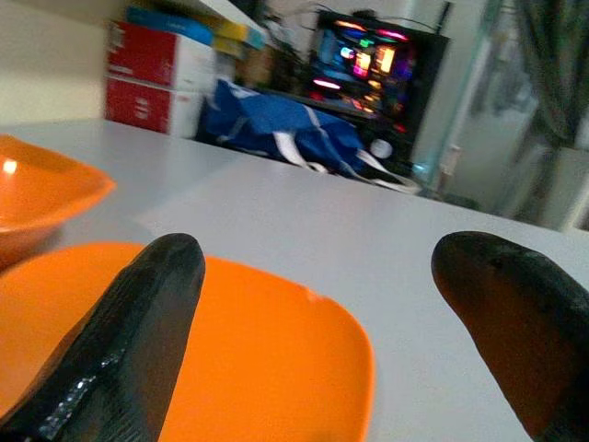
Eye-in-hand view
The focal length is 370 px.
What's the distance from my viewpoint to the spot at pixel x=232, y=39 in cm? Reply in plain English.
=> Depth: 88.6 centimetres.
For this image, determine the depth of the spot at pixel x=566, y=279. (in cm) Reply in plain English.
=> 6.8 centimetres from the camera.
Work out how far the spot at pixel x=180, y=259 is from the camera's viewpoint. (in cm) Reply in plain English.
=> Somewhere near 8.6 centimetres.
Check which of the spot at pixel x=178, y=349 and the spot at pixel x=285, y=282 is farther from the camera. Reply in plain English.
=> The spot at pixel x=285, y=282 is further away.
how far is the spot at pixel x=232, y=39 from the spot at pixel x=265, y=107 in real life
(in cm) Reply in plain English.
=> My estimate is 20.3 centimetres.
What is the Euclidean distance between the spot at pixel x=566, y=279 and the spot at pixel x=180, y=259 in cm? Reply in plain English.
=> About 7.8 centimetres apart.
